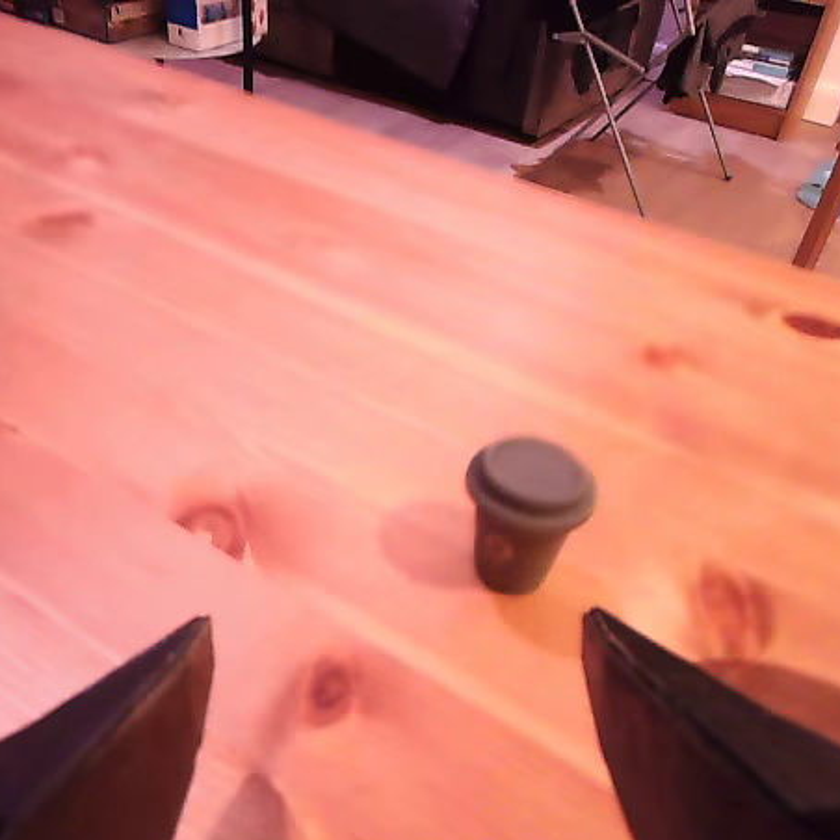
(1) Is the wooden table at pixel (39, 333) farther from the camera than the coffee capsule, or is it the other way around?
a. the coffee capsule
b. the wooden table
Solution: b
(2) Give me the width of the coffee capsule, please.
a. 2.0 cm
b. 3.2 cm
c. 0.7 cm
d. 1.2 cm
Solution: b
